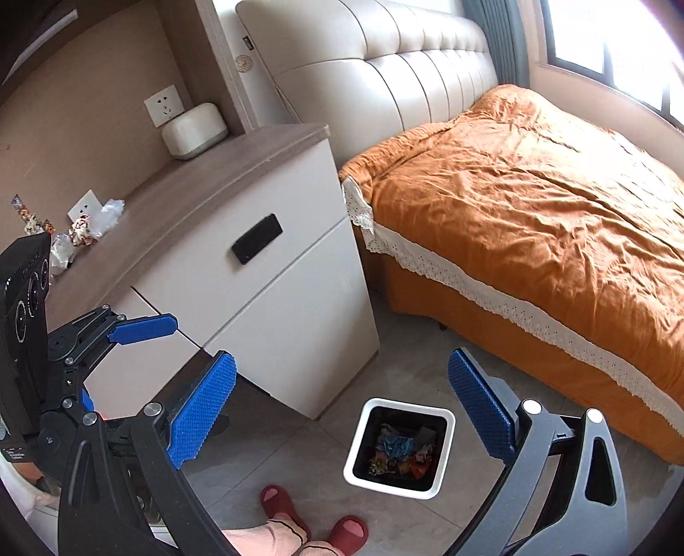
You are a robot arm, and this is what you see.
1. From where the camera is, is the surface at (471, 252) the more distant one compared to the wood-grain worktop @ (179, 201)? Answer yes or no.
Yes.
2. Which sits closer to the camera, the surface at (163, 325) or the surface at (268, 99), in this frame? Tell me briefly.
Should be the surface at (163, 325).
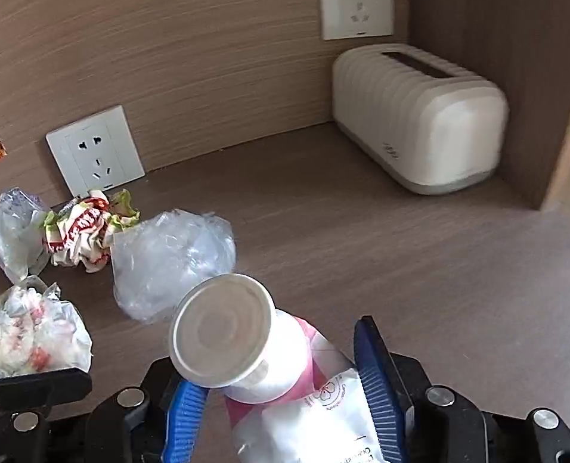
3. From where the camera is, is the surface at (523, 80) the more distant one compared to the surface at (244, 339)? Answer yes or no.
Yes.
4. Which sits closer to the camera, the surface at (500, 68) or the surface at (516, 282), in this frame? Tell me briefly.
Should be the surface at (516, 282).
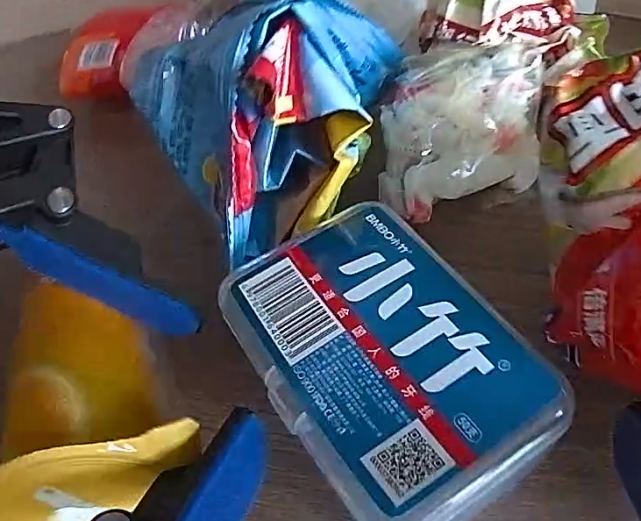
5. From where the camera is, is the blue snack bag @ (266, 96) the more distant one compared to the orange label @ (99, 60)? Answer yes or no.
No.
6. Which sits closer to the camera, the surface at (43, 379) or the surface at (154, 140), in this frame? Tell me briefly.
Should be the surface at (43, 379).
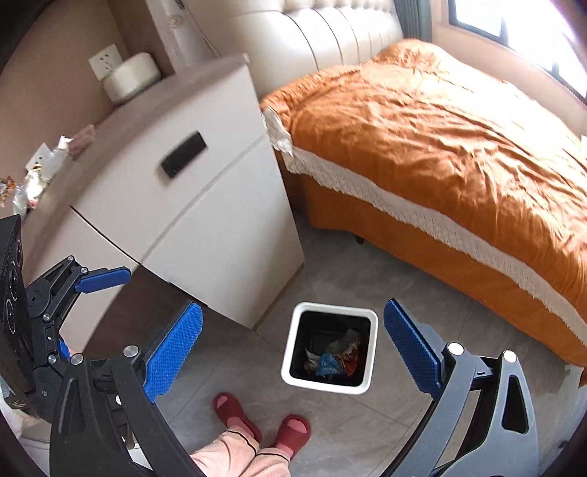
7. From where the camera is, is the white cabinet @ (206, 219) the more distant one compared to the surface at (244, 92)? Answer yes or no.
Yes.
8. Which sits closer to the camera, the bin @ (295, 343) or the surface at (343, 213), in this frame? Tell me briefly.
Should be the bin @ (295, 343).
